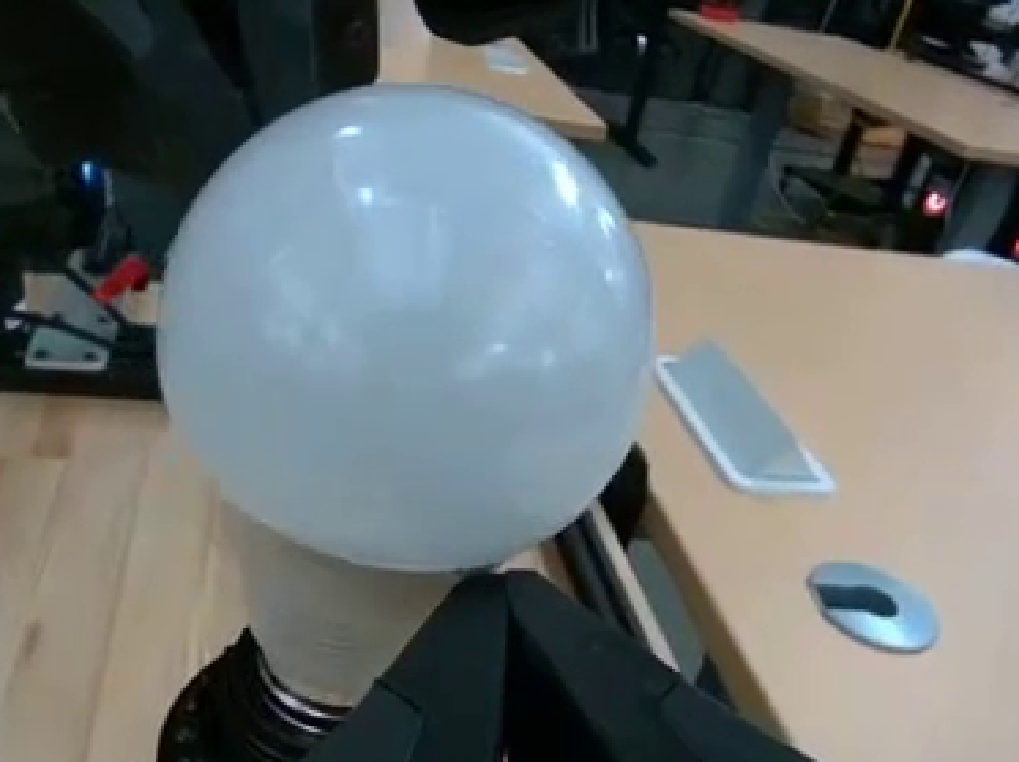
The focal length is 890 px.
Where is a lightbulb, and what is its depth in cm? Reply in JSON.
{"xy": [405, 309], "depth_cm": 8.8}
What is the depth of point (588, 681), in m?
0.076
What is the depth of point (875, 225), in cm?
329.7
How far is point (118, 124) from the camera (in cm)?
16.4
